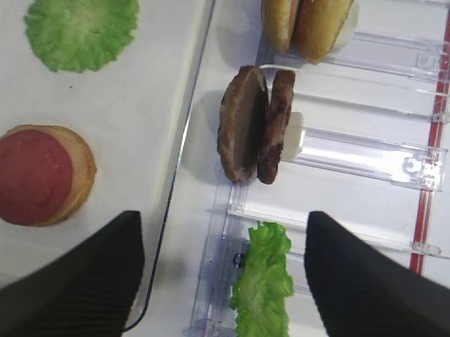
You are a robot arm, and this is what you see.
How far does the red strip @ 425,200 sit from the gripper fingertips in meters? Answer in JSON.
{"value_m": 0.258}
